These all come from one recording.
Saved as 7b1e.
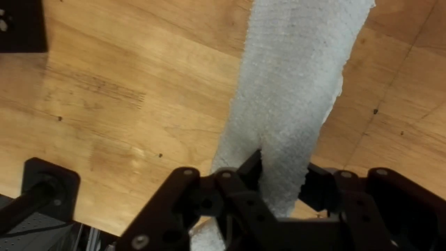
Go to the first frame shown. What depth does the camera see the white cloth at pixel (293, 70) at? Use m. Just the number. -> 0.131
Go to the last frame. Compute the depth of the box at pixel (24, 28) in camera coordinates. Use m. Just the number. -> 0.282
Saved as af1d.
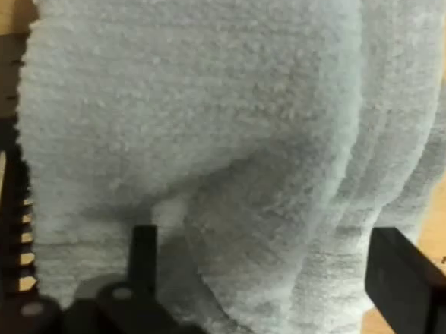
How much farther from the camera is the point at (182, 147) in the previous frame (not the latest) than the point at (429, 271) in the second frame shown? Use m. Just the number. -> 0.195
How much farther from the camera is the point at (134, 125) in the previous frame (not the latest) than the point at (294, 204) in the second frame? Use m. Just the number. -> 0.183
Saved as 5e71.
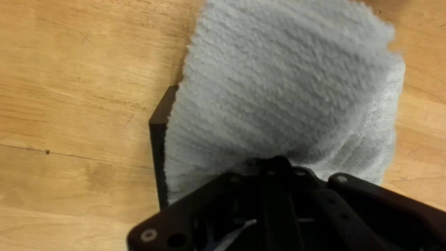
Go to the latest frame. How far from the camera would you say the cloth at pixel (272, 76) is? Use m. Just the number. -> 0.134
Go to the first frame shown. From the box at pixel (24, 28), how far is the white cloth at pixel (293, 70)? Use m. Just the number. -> 0.307
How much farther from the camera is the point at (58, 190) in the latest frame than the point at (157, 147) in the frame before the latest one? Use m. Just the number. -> 0.151
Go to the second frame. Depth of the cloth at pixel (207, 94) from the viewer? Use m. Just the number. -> 0.140
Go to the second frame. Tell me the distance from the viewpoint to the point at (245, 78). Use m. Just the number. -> 0.139
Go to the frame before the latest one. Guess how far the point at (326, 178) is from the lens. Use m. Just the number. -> 0.147
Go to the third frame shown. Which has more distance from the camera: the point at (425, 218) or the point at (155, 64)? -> point at (155, 64)
